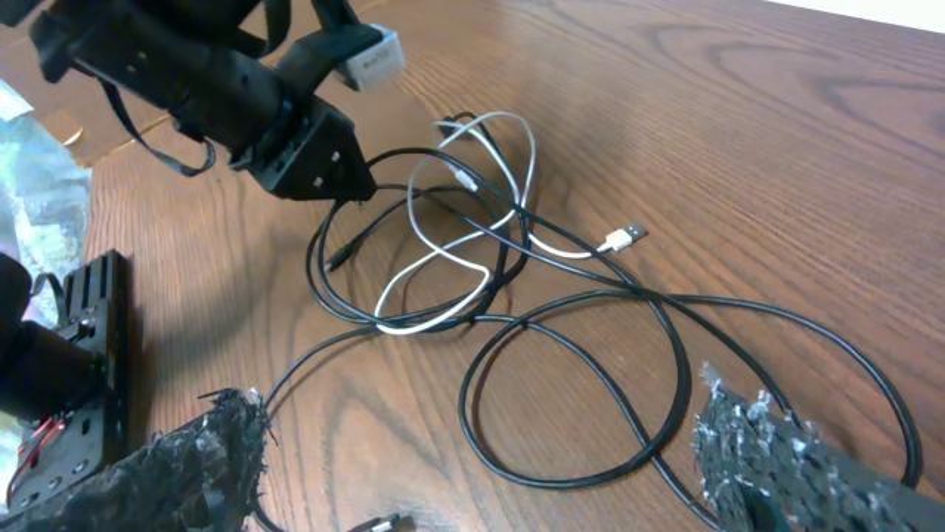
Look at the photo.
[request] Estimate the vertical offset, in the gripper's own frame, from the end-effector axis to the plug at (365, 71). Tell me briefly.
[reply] Shift 0.055 meters up.
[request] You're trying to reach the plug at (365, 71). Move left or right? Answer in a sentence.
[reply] In this image, the plug at (365, 71) sits on the gripper's left.
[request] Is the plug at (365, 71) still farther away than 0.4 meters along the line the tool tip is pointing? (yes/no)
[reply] no
